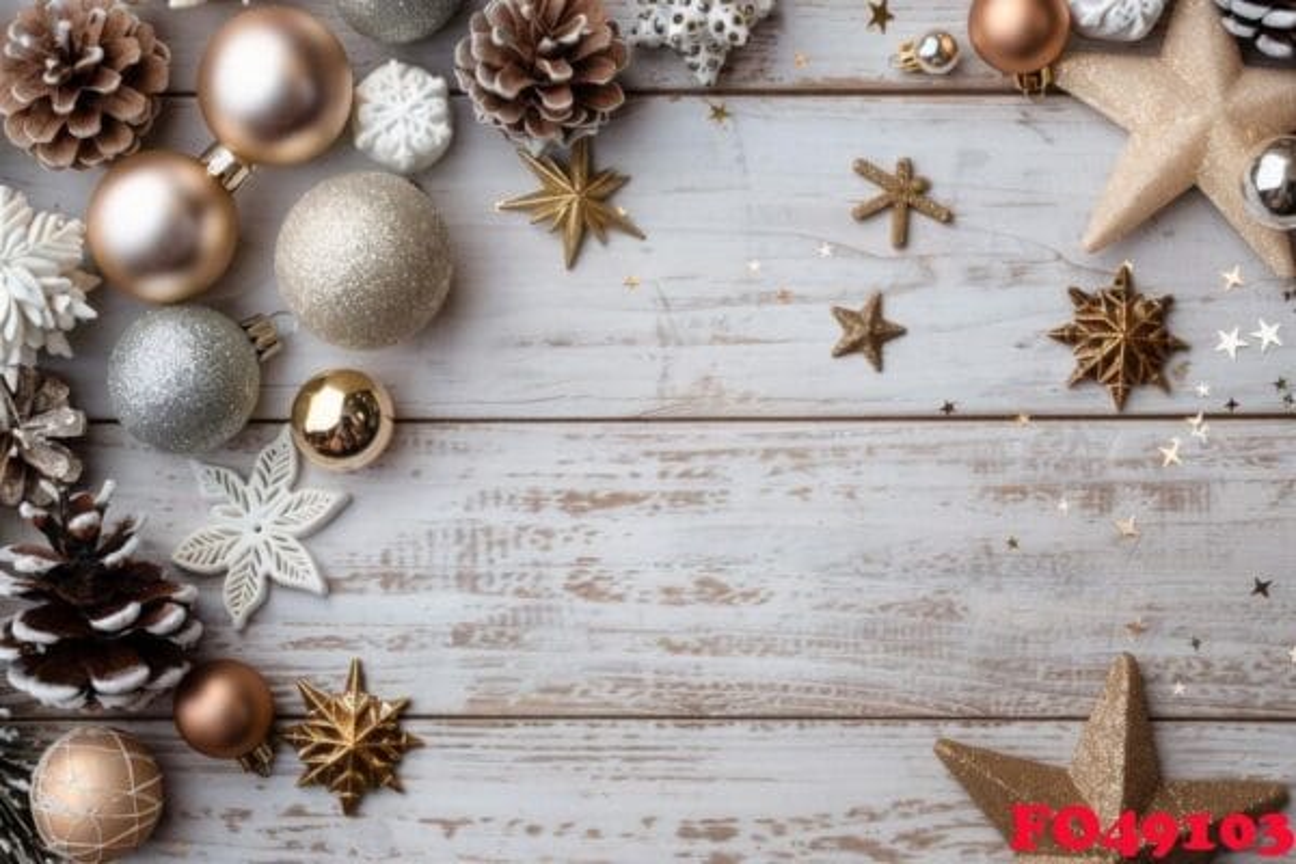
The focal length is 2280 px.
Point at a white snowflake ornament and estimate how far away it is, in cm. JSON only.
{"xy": [258, 530], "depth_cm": 79.8}
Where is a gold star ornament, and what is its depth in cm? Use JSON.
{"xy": [351, 739], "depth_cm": 79.4}
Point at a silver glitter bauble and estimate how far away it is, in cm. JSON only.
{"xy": [363, 260], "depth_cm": 75.1}
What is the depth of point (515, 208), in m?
0.792
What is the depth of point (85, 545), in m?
0.759
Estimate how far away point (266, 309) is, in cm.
79.7
